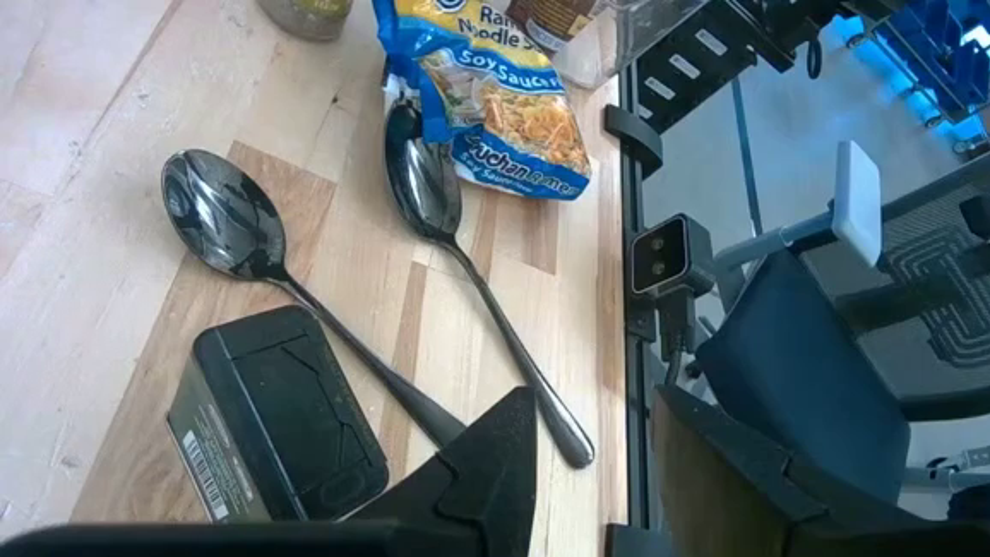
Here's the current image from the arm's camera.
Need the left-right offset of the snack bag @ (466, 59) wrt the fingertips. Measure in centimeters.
I'd say 5.6 centimeters to the left.
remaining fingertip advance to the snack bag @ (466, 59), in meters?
Something like 0.224 meters.
